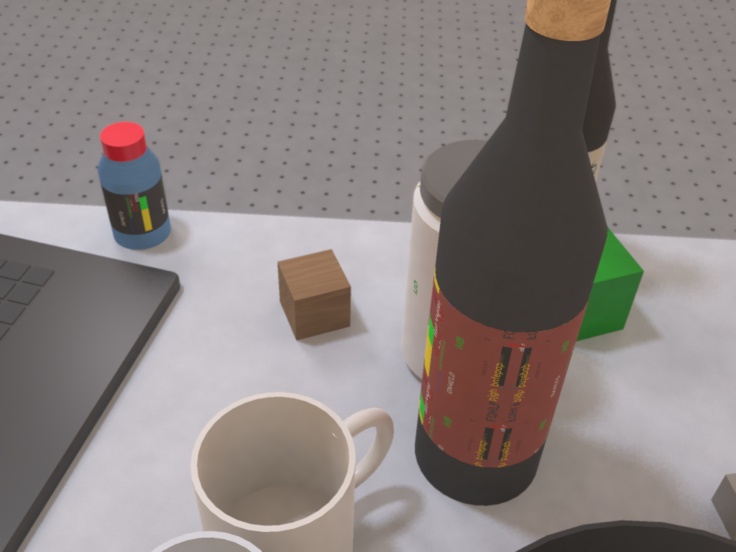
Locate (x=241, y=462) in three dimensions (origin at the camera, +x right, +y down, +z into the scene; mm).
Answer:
(-69, 102, 463)

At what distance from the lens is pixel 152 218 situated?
62.5cm

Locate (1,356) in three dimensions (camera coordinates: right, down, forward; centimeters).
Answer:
(-23.7, 5.2, 54.7)

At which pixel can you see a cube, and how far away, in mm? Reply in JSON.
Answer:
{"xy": [314, 294], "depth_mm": 556}

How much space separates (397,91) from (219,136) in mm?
486

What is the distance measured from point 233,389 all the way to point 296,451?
0.314ft

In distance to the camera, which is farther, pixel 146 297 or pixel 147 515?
pixel 146 297

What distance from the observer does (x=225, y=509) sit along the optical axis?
0.47 meters

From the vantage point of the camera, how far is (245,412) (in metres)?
0.44

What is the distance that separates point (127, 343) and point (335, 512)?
0.739ft

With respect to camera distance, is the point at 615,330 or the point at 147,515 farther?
the point at 615,330

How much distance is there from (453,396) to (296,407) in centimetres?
8.1

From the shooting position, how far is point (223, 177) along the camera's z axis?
6.281 feet

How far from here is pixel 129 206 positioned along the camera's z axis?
2.004 feet

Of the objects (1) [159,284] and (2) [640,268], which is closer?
(2) [640,268]

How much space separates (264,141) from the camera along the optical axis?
2.02m

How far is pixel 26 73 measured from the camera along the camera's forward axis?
2.21 metres

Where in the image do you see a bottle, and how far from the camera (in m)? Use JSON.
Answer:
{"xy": [514, 270], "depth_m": 0.363}

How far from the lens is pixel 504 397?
42.1 cm
